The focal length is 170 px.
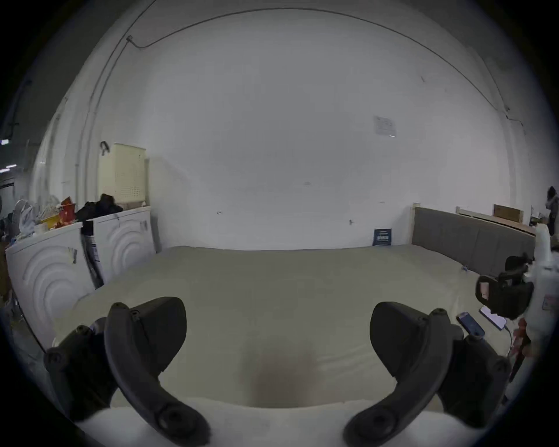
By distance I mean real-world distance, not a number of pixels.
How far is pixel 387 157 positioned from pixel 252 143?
1057 mm

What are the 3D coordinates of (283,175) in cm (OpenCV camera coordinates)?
(2.3, -34.4, 112.0)

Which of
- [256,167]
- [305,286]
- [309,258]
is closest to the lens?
[305,286]

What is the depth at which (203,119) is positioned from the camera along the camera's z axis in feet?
3.42

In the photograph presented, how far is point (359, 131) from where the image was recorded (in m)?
1.04

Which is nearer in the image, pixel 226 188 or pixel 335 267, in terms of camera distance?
pixel 335 267

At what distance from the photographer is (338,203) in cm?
115.1

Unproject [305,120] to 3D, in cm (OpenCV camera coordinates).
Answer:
(18.9, -75.5, 104.1)

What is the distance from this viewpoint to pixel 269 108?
3.367 ft

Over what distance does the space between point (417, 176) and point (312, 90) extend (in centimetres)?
113.6

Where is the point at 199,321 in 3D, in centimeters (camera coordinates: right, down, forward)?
(-26.0, 31.4, 43.2)

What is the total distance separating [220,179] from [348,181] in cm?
93.1

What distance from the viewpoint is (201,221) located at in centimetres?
119.0

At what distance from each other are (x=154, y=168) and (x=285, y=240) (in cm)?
128.9

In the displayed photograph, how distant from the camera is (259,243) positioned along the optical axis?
3.973ft

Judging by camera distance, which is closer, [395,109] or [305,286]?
[305,286]

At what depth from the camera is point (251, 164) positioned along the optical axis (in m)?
1.11

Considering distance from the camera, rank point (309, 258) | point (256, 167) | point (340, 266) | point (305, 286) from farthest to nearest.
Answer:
point (256, 167), point (309, 258), point (340, 266), point (305, 286)

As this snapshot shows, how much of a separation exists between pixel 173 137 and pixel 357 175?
1511 millimetres

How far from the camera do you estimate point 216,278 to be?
2.385 feet

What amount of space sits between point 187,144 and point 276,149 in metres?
0.71

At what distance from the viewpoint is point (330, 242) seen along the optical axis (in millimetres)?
1203
